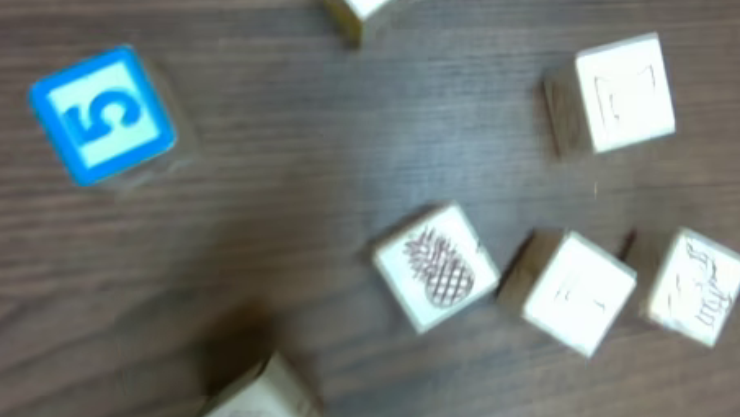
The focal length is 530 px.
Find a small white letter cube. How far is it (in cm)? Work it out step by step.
Pixel: (567, 288)
Endpoints: (541, 329), (593, 246)
Apparent span = sqrt((593 - 541)**2 + (329 - 246)**2) = 98 px
Real span ~ 3.2 cm
Distance from the camera = focal length * real span / apparent span = 530 * 3.2 / 98 = 17.3 cm
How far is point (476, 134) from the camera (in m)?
0.193
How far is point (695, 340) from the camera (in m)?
0.215
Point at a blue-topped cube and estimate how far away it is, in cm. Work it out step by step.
Pixel: (98, 108)
Endpoints: (77, 64), (128, 167)
Apparent span = sqrt((128 - 77)**2 + (167 - 64)**2) = 115 px
Real span ~ 3.0 cm
Distance from the camera = focal length * real span / apparent span = 530 * 3.0 / 115 = 13.8 cm
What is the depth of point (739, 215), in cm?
21.1
